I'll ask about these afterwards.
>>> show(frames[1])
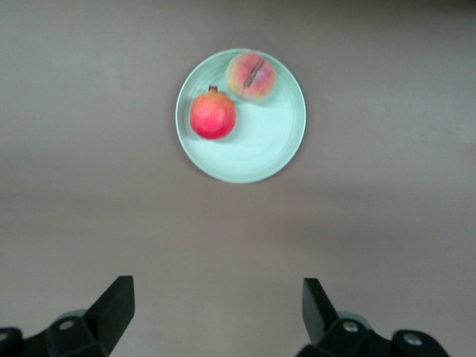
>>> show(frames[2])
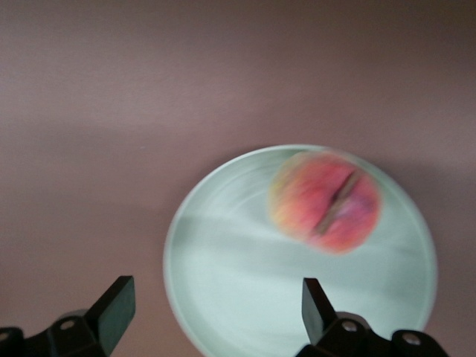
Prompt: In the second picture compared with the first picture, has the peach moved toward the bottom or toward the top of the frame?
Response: toward the bottom

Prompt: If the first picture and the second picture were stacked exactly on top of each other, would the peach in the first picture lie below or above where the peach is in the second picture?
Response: above

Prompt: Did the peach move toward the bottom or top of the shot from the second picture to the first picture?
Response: top

